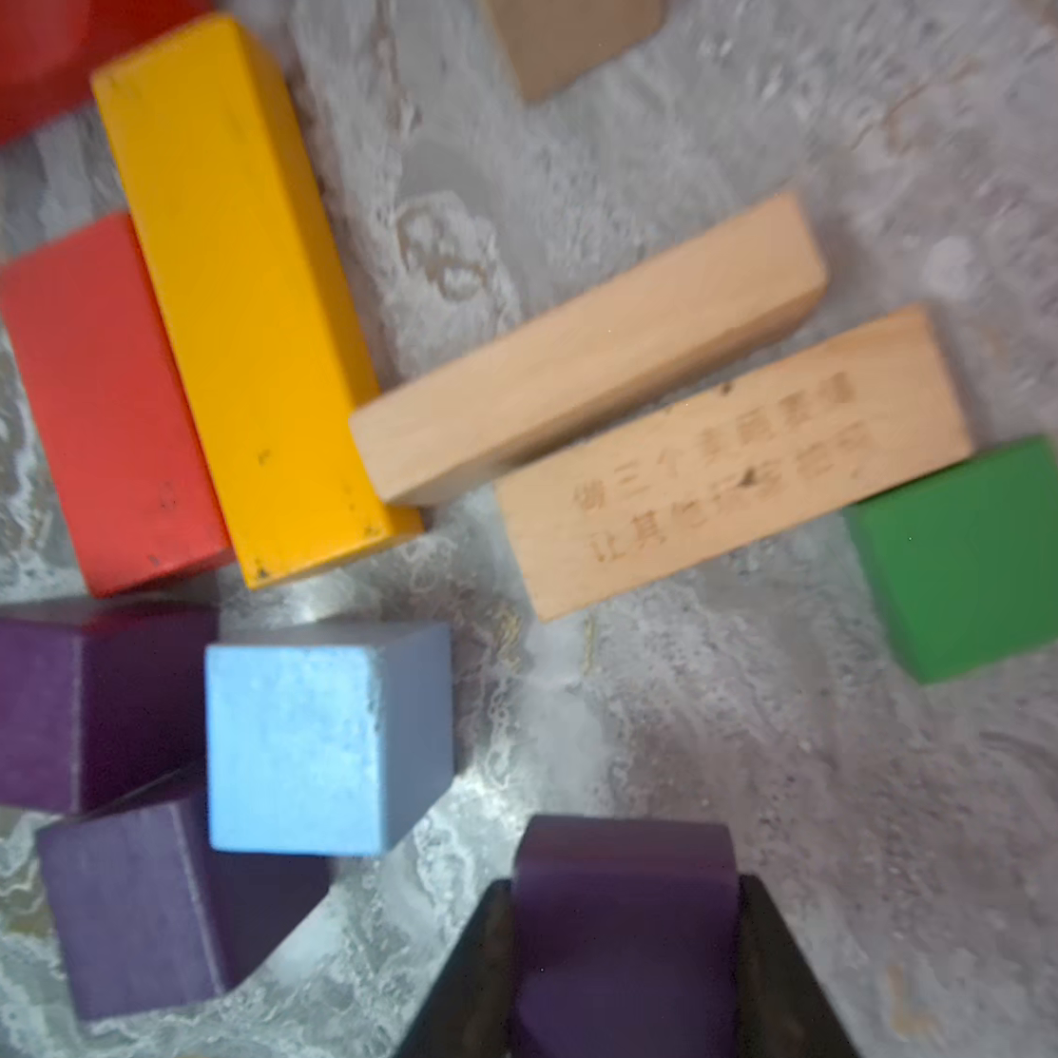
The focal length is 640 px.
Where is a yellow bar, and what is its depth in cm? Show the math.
Pixel: (199, 117)
Endpoints: (164, 323), (340, 268)
Size in the image = √((340 - 164)² + (323 - 268)²) = 184 px
Real size ≈ 3.2 cm
Distance = focal length × real size / size in the image = 640 × 3.2 / 184 = 11.1 cm
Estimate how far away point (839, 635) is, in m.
0.12
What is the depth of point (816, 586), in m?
0.12
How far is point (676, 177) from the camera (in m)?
0.12
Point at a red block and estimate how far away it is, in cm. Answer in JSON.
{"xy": [78, 307], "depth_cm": 11.6}
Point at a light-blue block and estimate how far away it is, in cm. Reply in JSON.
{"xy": [332, 702], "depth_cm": 9.8}
